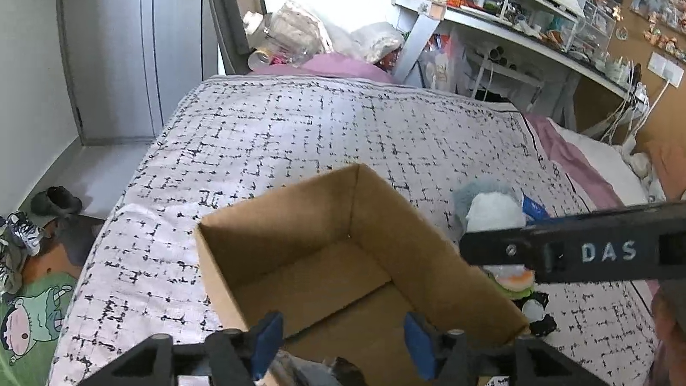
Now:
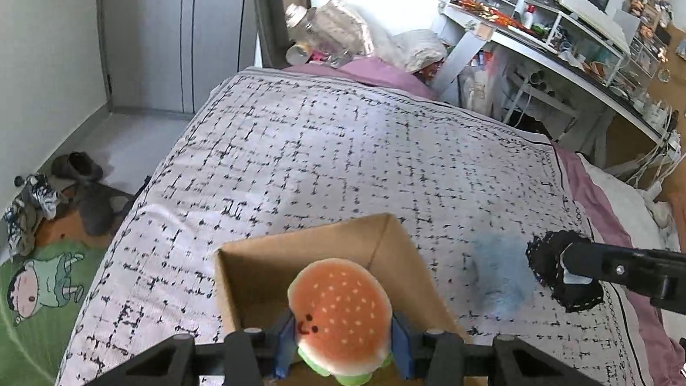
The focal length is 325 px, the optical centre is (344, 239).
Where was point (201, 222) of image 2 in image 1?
[179, 215]
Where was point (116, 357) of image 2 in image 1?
[102, 354]
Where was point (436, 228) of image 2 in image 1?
[414, 192]
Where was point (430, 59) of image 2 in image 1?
[388, 48]
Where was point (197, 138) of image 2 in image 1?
[168, 142]
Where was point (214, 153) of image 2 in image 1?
[186, 152]
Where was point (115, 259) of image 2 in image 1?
[96, 259]
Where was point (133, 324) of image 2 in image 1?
[118, 318]
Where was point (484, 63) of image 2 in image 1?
[443, 47]
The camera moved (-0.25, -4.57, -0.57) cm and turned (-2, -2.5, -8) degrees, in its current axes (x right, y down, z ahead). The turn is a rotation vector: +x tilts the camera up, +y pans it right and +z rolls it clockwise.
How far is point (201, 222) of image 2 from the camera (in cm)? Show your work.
In image 1: (179, 215)
Lens distortion: too large to triangulate
Estimated depth ≈ 35.1 cm
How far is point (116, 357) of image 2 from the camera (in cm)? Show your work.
In image 1: (102, 354)
Lens distortion: too large to triangulate
Estimated depth ≈ 22.9 cm
